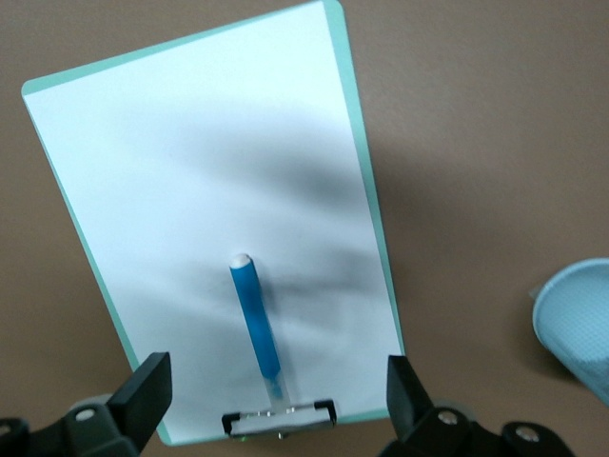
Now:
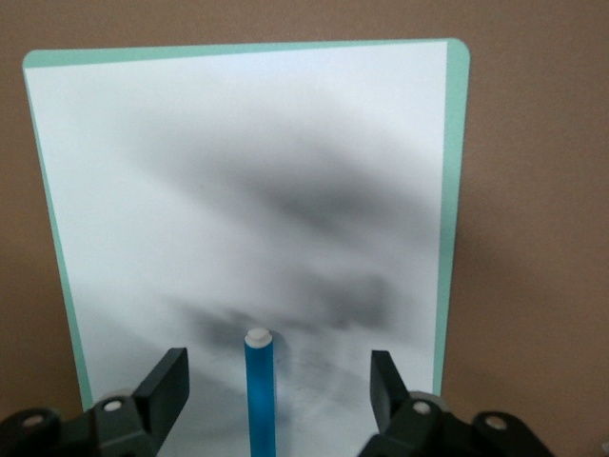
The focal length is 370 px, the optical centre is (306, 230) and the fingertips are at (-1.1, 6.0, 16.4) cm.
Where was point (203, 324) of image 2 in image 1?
[203, 277]
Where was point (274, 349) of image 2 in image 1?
[255, 270]
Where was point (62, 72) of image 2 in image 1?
[51, 93]
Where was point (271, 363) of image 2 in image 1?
[256, 283]
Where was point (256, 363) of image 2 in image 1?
[243, 285]
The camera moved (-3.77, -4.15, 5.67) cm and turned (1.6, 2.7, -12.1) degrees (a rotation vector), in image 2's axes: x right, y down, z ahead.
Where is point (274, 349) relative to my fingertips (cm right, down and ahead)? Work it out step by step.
Same point in image 1: (255, 270)
Lens distortion: small
With the camera's turn undone = (255, 270) rotated by (-1.6, -2.7, 12.1) degrees = (229, 267)
Parallax in y = 267 − 349 = -82 px
Pixels from centre = 267 − 230 = 37 px
Depth = (focal length × move down − pixels from centre × move ahead) / parallax = (370 × (-4.15) − 37 × 5.67) / (-82) = (-1535.5 − 209.79) / (-82) = -1745.29 / (-82) = 21.3 cm
Right of the camera = (x − centre x) × depth / focal length = (274 − 306) × 21.3 / 370 = -1.8 cm
Down from the camera = (y − centre y) × depth / focal length = (349 − 230) × 21.3 / 370 = 6.9 cm
Offset = (right, down, depth) − fingertips = (-1.8, 6.9, 21.3) − (-1.1, 6.0, 16.4) = (-0.7, 0.9, 4.9) cm
Between the fingers? no
